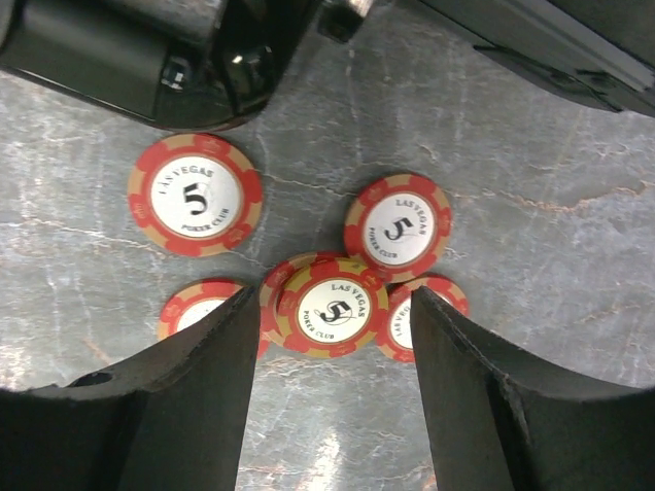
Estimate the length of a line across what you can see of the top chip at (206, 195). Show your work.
Physical size: about 4.0 cm
Edge pixels: (128, 195), (262, 195)
Size in the image = 262 - 128 = 134 px
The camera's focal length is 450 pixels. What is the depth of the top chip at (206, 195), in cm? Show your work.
Depth = focal length * physical size / size in the image = 450 * 4.0 / 134 = 13.4 cm
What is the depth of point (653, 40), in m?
0.095
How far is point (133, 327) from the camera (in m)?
0.153
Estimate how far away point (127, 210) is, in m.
0.137
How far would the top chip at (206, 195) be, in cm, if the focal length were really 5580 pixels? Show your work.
Depth = focal length * physical size / size in the image = 5580 * 4.0 / 134 = 166.6 cm
